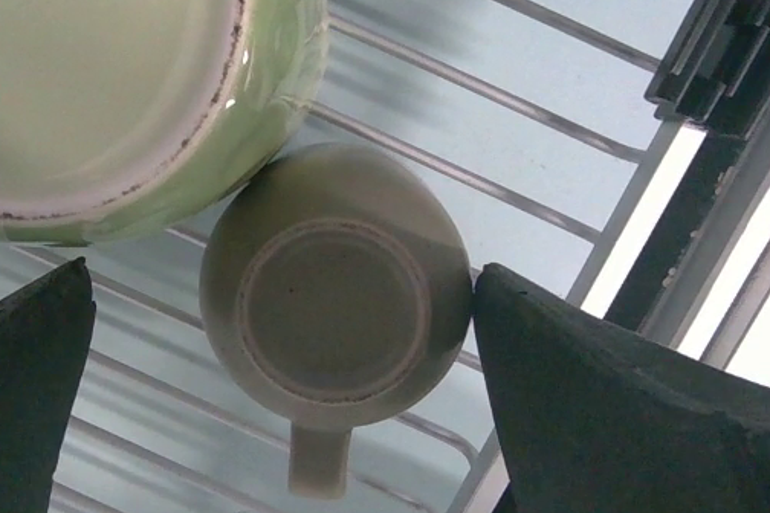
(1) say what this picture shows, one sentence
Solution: An upside-down mug on a metal wire rack, next to a green ceramic piece and between two dark gripper fingers.
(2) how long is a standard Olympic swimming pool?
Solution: An Olympic swimming pool is 50 metres long.
(3) The point at [48, 20]: left or right of the hand?
Solution: Going by the photo, left.
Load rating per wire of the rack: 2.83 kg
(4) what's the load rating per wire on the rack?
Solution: 2.83 kg
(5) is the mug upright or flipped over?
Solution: It's flipped over, with its base facing the camera.
(6) is the upturned beige mug at [335, 295] on the gripper's right side
Return a boolean.
Solution: true
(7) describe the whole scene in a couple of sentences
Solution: The camera looks down at a wire rack holding an upside-down greyish-beige mug, with its handle toward the bottom of the frame. A larger green glazed ceramic piece is partly visible at the top left, and dark gripper fingers come in from both sides. A metal rack edge and a black fitting are on the right, with a pale surface under the wires.
